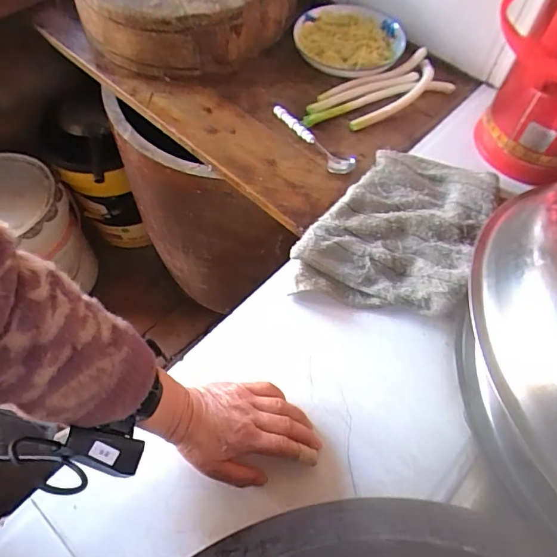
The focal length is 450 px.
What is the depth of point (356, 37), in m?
0.770
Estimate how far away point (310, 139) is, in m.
0.670
